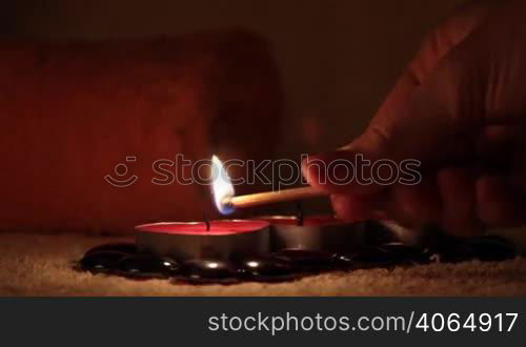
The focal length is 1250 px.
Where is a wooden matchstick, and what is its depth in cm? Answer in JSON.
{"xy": [272, 197], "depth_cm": 36.5}
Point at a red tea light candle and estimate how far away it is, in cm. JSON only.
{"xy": [204, 239], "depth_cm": 34.4}
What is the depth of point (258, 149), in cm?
49.0
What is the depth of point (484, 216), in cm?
36.3
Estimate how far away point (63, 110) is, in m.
0.451
